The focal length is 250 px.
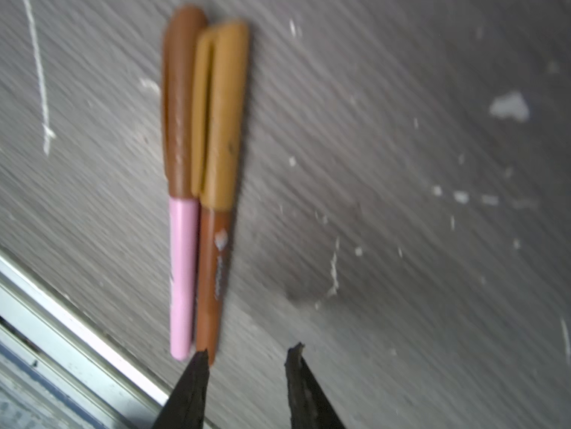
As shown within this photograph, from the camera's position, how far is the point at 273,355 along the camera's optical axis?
125mm

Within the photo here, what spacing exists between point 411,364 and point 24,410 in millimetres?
246

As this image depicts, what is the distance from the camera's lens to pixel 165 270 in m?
0.115

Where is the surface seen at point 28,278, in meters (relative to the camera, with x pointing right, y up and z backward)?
(-0.143, -0.033, -0.121)

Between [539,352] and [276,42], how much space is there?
152 mm

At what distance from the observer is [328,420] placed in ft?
0.213

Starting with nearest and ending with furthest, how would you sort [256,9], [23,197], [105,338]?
[256,9] < [23,197] < [105,338]

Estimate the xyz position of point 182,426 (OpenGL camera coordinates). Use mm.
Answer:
(-28, -53, -63)

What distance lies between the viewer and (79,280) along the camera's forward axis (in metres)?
0.120

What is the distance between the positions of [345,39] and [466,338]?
12.0 cm

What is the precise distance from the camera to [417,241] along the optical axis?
4.16 inches

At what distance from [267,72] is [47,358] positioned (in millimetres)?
197

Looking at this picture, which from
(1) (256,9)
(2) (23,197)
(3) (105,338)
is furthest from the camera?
(3) (105,338)

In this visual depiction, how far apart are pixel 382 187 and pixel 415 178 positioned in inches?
0.45

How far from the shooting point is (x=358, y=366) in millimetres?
124

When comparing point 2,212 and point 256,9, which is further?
point 2,212

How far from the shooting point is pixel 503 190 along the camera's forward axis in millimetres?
99

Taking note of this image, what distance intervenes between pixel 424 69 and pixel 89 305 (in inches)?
7.06

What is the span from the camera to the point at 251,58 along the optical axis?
3.51 inches

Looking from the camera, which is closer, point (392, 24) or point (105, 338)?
point (392, 24)

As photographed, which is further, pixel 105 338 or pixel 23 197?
pixel 105 338

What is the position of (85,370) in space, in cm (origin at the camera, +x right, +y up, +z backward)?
(-12.2, -8.9, -13.7)

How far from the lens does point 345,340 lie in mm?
120
